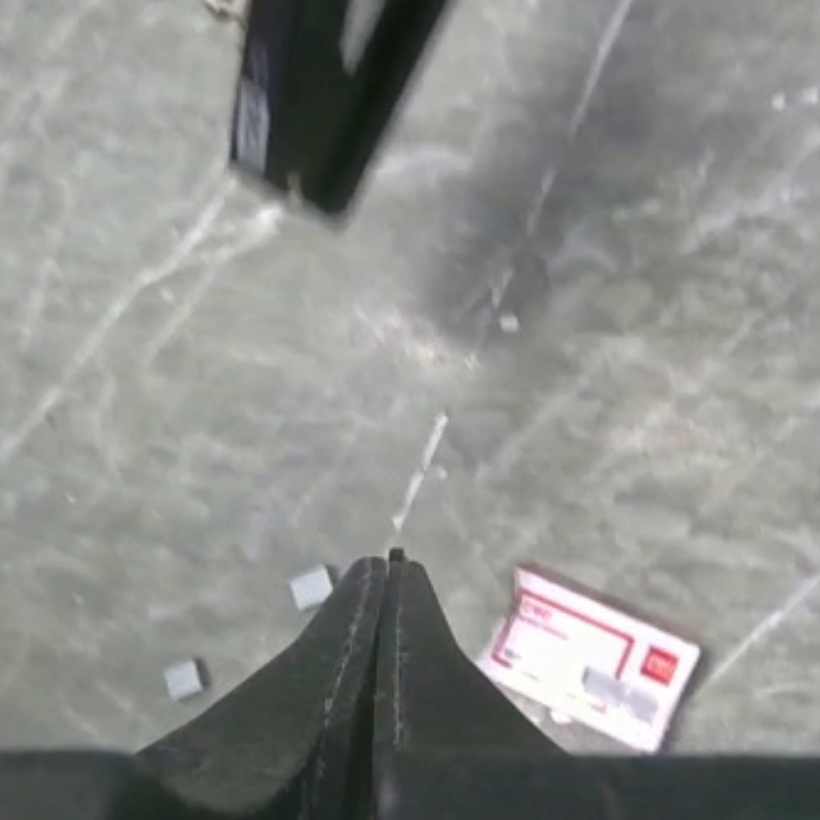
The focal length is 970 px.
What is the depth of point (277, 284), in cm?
40.4
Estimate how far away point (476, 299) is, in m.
0.37
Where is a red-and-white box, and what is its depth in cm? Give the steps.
Position in the image: (597, 663)
Edge pixels: (506, 622), (677, 702)
Span in the image = √((677 - 506)² + (702 - 622)²) = 189 px
Real span ≈ 6.2 cm
Distance from the camera = focal length × real span / span in the image = 970 × 6.2 / 189 = 31.8 cm
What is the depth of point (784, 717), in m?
0.30
